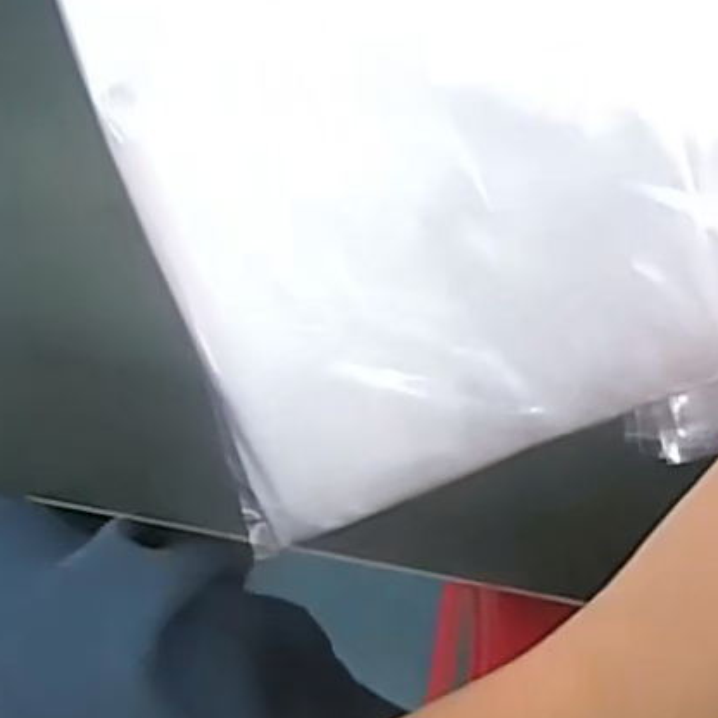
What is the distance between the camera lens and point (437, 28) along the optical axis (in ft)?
0.87

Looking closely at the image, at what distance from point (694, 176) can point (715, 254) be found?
0.075ft

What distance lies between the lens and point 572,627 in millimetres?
245

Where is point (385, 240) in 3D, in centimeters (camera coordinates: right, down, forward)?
(0.8, -3.5, 28.0)

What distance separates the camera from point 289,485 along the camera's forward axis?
30.5 centimetres

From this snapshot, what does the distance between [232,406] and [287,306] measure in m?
0.04

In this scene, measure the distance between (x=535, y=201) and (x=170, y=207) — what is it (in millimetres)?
111

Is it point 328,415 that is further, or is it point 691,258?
point 328,415

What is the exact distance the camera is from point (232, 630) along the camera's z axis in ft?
1.06

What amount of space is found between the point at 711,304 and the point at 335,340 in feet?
0.36

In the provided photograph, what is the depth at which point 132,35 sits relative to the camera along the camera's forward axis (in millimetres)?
289

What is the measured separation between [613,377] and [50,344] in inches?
7.77

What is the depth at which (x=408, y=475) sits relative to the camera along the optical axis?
0.984ft

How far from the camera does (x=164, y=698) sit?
0.28 m

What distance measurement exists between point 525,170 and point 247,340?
0.322ft

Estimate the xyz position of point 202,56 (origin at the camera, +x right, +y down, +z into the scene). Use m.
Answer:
(-0.046, -0.091, 0.285)

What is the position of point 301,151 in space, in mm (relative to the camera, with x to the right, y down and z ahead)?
(-17, -62, 281)

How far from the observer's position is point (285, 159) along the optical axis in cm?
28.3

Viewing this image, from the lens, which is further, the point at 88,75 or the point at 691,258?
the point at 88,75

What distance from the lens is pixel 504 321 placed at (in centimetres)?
28.1
